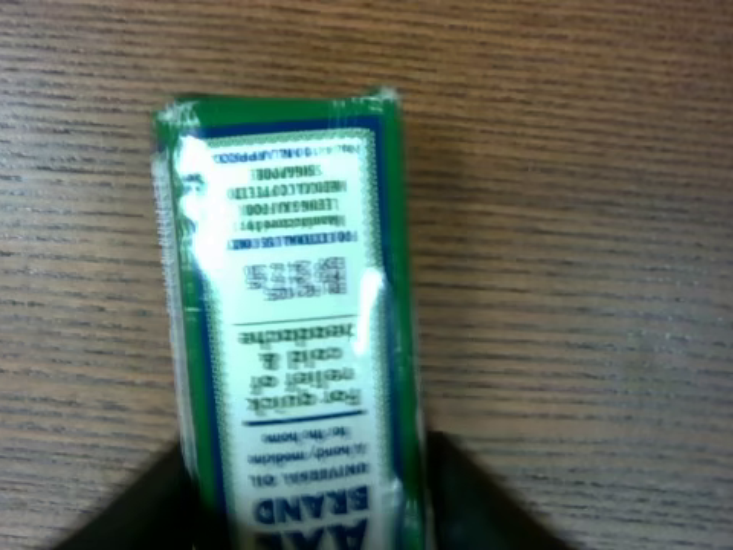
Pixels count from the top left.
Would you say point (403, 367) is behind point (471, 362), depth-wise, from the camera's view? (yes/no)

No.

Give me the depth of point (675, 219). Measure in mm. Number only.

102

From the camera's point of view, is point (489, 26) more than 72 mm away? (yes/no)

Yes.

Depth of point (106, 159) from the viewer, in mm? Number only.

90

